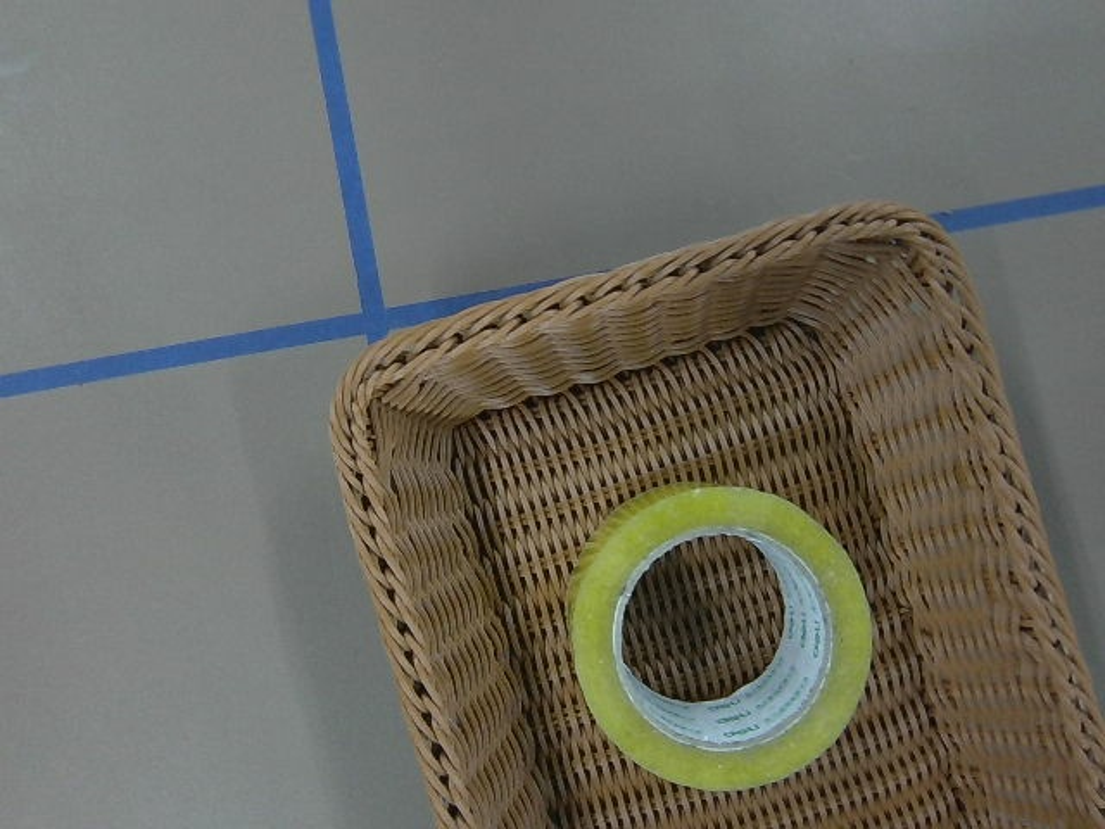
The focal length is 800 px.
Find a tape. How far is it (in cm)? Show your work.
Location: (596, 641)
Endpoints: (720, 486), (720, 790)
Size in the image = 790 - 486 = 304 px
Real size ≈ 11.5 cm
Depth = focal length × real size / size in the image = 800 × 11.5 / 304 = 30.3 cm
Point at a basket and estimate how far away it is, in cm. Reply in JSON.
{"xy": [518, 337], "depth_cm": 30.1}
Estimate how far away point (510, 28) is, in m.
0.377
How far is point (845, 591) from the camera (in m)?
0.298
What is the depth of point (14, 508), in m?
0.358
